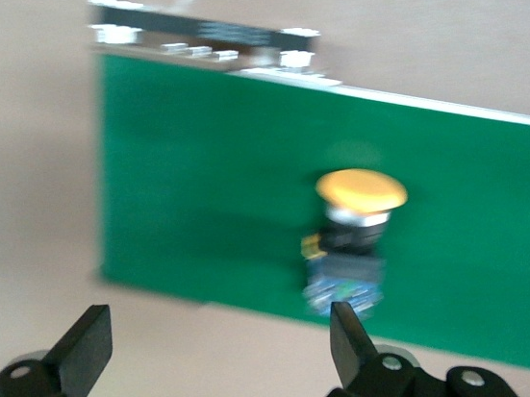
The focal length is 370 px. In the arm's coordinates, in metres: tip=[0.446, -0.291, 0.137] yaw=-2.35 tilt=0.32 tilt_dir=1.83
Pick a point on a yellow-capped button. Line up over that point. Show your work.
Yellow-capped button: at (351, 238)
Spot straight below the gripper: (247, 234)
Offset right in the picture: about 0.060 m
Offset up in the picture: about 0.005 m
Picture right, in the arm's axes = (cos(yaw), sin(yaw)) = (cos(-2.35), sin(-2.35)) = (-0.703, -0.711)
Picture up, in the arm's axes = (-sin(yaw), cos(yaw)) = (0.711, -0.703)
Move = offset right * picture right + offset up * picture up = 0.060 * (-0.703, -0.711) + 0.005 * (0.711, -0.703) = (-0.039, -0.046) m
New position = tip + move = (0.446, -0.291) + (-0.039, -0.046) = (0.407, -0.337) m
Length of the move = sqrt((-0.039)^2 + (-0.046)^2) = 0.060 m
Lined up before the move (within 0.02 m)? 0.060 >= 0.02, so no
